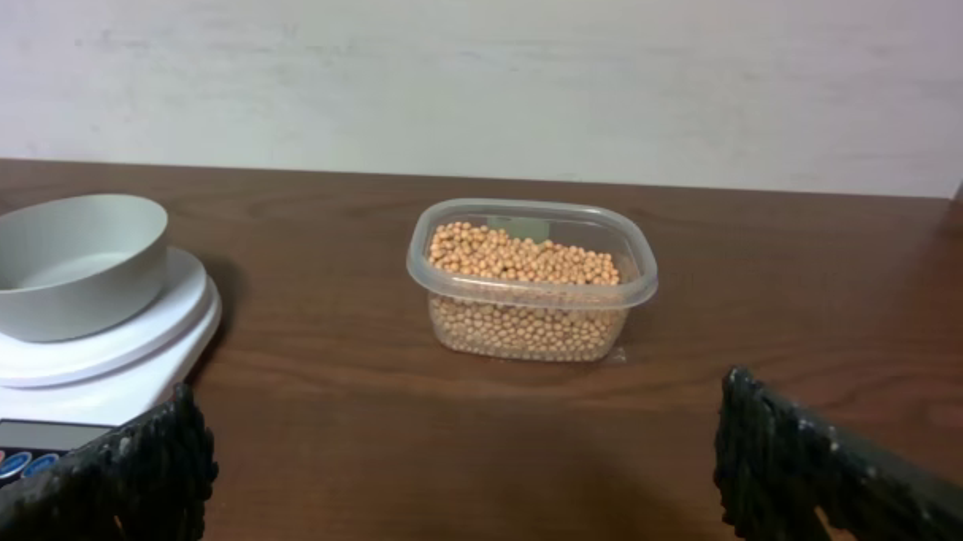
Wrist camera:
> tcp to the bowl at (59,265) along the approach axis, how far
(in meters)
~0.250 meters
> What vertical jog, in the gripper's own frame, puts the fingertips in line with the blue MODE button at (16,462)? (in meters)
down by 0.132 meters
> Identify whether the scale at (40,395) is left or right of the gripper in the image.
left
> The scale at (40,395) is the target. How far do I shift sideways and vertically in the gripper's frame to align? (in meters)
left by 0.233 meters / down by 0.123 meters
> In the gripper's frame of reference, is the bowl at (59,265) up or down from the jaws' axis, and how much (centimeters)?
down by 8.7 centimeters
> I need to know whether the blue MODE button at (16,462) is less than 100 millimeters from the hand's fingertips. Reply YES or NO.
NO
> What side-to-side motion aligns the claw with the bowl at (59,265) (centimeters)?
left by 27.8 centimeters
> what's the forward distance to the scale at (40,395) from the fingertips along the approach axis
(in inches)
~6.1 inches
